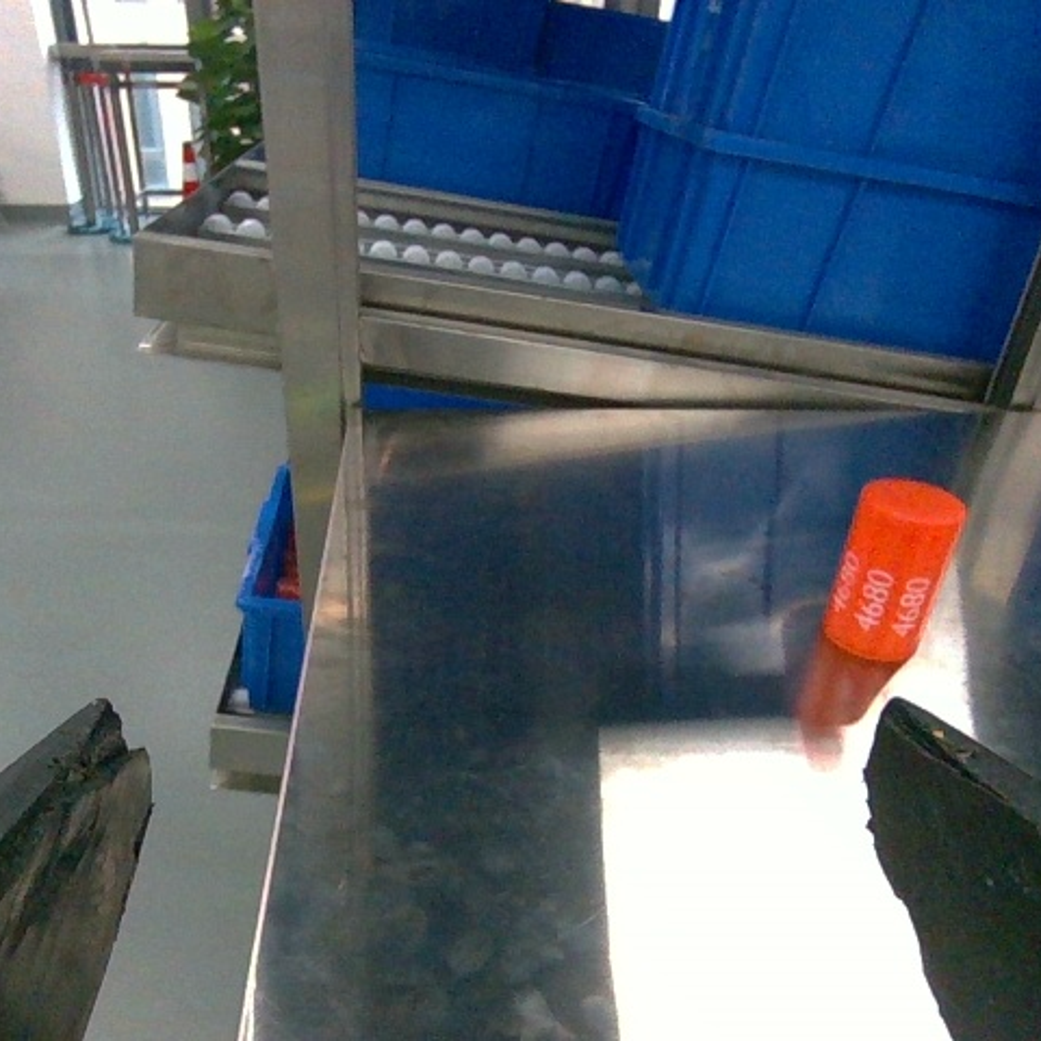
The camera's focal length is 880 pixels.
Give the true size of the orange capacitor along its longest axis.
about 9.1 cm
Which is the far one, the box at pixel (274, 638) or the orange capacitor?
the box
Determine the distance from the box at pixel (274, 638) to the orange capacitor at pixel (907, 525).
about 72.7 cm
